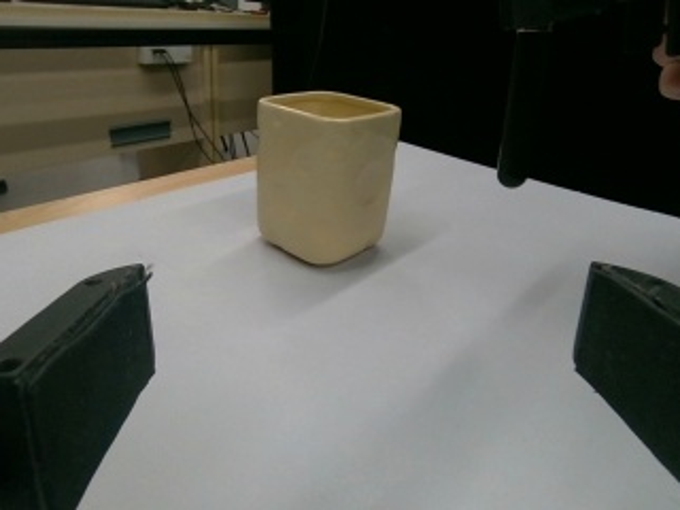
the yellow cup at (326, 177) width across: 3.9 inches
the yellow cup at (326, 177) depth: 11.9 inches
